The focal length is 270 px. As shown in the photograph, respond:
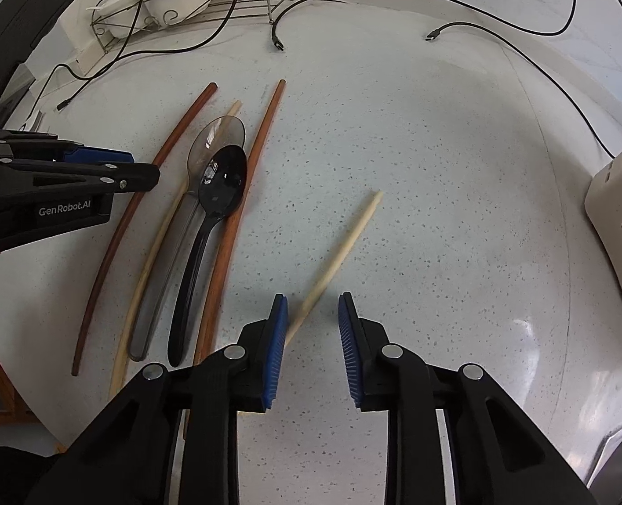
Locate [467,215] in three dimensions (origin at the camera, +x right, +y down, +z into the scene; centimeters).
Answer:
(9.5, -2.1, 14.4)

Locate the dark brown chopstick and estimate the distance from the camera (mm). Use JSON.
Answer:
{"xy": [120, 232], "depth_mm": 150}

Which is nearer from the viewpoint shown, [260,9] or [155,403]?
[155,403]

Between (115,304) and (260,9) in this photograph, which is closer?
(115,304)

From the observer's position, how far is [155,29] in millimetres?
226

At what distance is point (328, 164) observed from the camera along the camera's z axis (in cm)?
15.8

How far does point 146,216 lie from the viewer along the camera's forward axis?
6.04 inches

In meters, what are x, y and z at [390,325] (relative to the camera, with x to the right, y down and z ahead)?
(0.040, 0.037, 0.129)

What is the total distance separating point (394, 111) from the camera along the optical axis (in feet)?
0.559

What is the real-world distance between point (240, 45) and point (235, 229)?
0.210 metres

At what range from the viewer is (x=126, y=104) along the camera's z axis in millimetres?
195

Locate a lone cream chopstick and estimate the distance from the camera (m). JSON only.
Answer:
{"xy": [349, 240], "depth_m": 0.143}

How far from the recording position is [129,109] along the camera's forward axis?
0.627 ft

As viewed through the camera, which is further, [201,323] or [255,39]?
[255,39]

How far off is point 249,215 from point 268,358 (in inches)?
3.58

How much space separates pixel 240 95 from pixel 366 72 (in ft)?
0.348

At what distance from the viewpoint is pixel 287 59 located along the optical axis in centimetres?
19.6

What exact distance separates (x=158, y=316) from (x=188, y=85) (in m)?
0.198

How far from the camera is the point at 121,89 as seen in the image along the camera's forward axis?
0.206 meters
